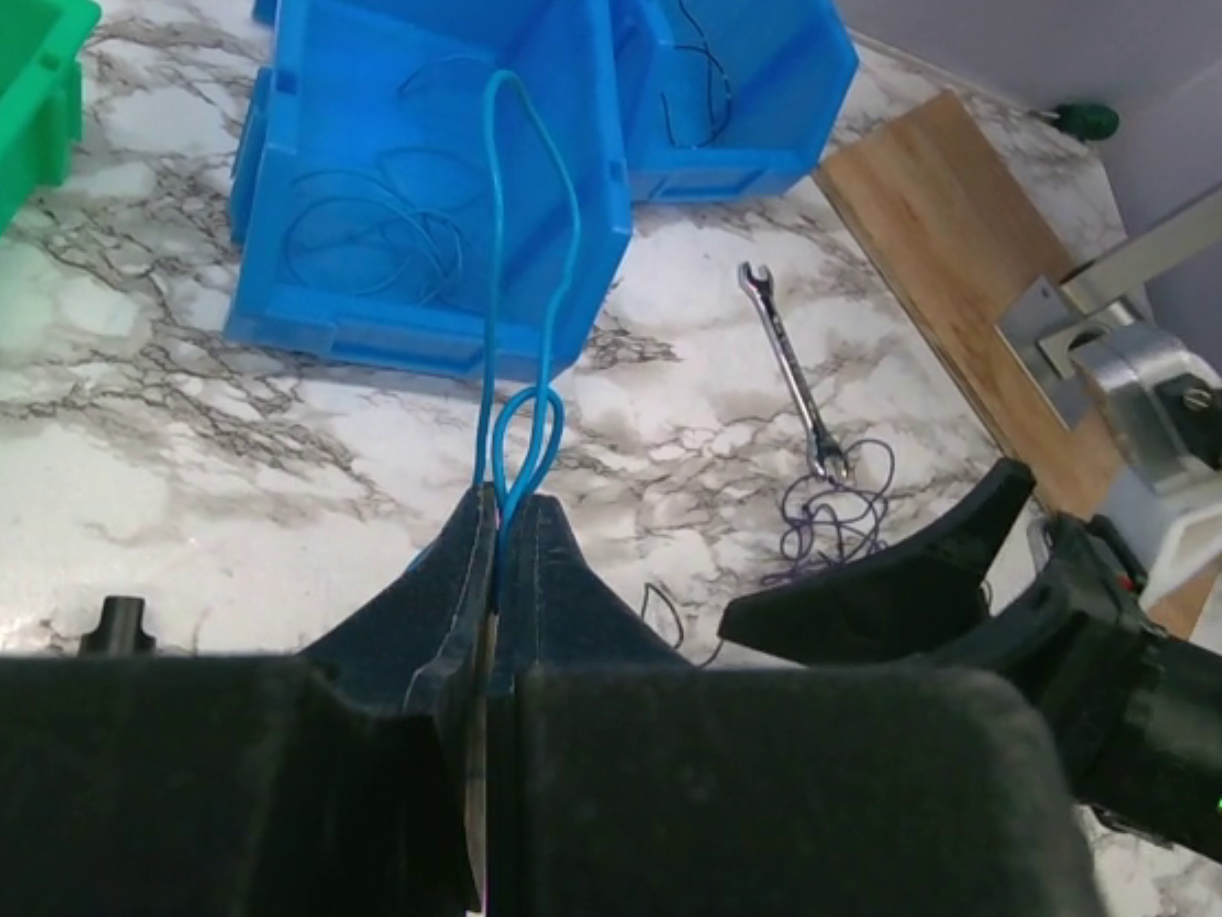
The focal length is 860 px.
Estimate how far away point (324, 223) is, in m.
0.42
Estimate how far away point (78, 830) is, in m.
0.03
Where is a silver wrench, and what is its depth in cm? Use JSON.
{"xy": [823, 451], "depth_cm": 52.7}
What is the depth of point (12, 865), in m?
0.03
